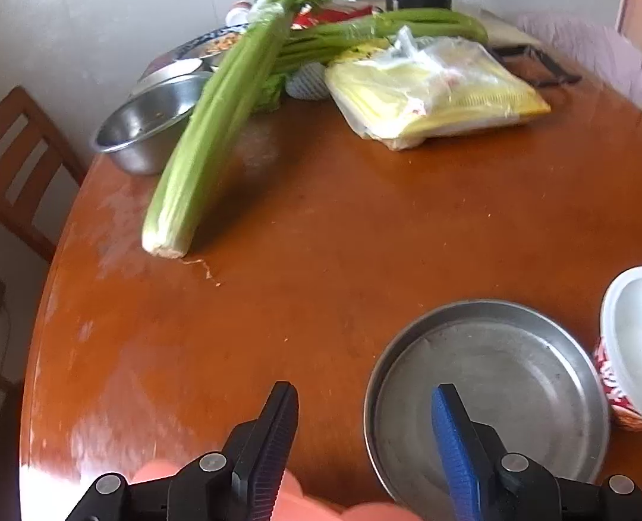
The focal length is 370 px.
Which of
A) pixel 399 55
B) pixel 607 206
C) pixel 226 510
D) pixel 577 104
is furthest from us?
pixel 577 104

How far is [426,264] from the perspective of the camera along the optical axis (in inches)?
9.84

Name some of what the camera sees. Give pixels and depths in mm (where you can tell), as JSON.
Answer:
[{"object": "yellow plastic bag", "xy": [434, 92], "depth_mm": 290}, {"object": "wooden chair", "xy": [0, 164]}, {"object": "steel mixing bowl", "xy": [143, 128]}, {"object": "brown table", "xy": [315, 259], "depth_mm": 268}, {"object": "round steel plate", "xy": [494, 395], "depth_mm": 181}]

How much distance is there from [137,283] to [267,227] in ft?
0.40

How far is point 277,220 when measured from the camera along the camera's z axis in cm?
30.1

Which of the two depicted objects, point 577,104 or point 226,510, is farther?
point 577,104

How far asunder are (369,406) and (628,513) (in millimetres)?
138

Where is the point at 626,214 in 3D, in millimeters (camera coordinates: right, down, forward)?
(279, -52, 252)

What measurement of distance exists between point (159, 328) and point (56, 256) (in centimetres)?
20.9

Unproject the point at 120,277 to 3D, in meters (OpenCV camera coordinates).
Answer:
(-0.181, 0.011, 0.294)

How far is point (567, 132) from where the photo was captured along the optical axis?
33.8 cm

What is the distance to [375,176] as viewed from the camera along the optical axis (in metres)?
0.32

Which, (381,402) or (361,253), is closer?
(381,402)

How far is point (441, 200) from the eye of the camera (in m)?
0.29

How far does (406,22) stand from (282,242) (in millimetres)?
381

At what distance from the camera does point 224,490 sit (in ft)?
0.23

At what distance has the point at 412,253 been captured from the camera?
258mm

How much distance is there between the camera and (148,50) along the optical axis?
821 millimetres
